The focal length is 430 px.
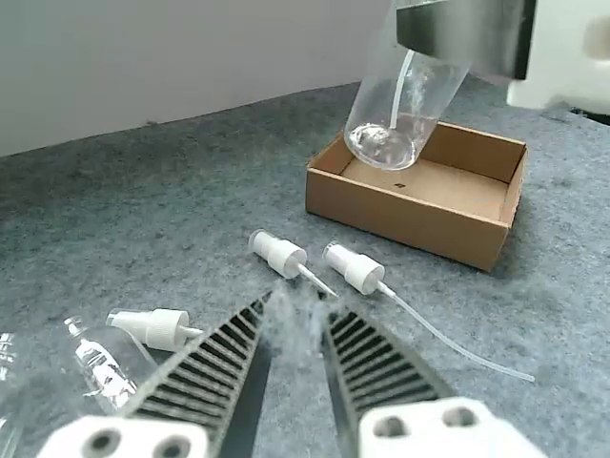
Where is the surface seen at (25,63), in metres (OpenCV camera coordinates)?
(-0.244, -0.144, 0.376)

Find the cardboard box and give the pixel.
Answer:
(419, 196)

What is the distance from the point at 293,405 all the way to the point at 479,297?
0.15 meters

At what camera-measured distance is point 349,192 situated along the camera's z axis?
32.6 cm

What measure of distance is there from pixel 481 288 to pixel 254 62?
36.4 centimetres

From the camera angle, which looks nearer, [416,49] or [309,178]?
[416,49]

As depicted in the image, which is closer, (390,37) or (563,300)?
(390,37)

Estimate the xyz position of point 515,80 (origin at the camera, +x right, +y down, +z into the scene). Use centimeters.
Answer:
(6.0, -4.2, 12.2)

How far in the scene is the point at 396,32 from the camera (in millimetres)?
165

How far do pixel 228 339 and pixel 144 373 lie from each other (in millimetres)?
149

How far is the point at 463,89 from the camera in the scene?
0.61 m

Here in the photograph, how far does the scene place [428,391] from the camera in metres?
0.09

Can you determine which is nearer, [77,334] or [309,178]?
[77,334]

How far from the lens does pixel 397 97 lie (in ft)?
0.60

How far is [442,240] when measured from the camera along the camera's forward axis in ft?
1.02

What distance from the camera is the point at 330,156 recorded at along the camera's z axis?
1.226ft

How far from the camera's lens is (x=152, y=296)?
0.28 m

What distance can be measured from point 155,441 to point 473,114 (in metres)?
0.56
